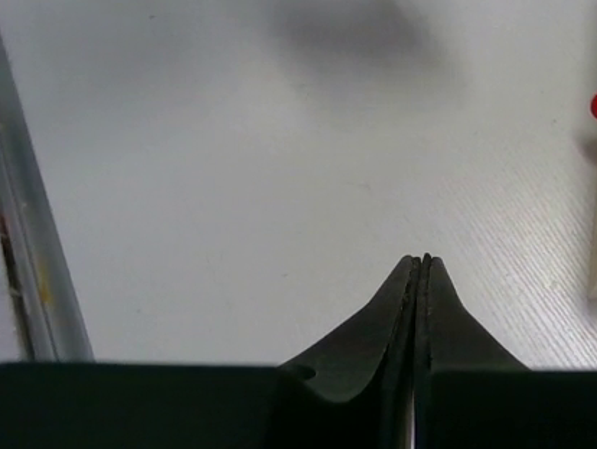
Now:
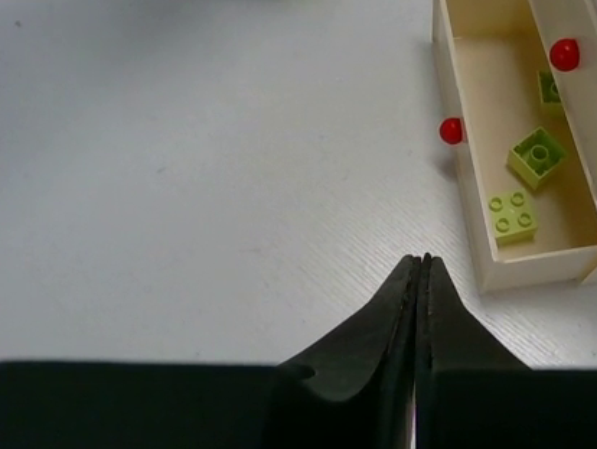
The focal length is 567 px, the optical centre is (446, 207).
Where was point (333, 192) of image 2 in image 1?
[460, 146]
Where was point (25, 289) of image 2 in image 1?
[161, 172]
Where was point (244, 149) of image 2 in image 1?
[383, 82]
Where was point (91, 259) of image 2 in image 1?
[220, 158]
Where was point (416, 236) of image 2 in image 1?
[535, 214]
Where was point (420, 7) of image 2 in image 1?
out of view
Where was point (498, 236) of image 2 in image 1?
out of view
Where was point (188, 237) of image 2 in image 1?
[308, 158]
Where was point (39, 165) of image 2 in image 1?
[200, 60]
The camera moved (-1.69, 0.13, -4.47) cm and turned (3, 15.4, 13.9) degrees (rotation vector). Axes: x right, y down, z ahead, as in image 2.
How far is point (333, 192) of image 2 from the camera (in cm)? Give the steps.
Same point in image 1: (460, 146)
Lens distortion: small
Without the rotation = (460, 146) rotated by (-3, -15.4, -13.9) degrees = (294, 192)
Disparity in x = 294 - 333 = -39 px
Pixels from centre = 294 - 446 = -152 px
Depth = (focal length * move right - pixels from centre * move ahead) / disparity = (567 * (-1.69) - (-152) * (-4.47)) / (-39) = (-958.23 - 679.44) / (-39) = -1637.67 / (-39) = 42.0 cm
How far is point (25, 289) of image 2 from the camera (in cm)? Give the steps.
Same point in image 1: (161, 172)
Lens distortion: too large to triangulate
Depth by eye ≈ 38.3 cm
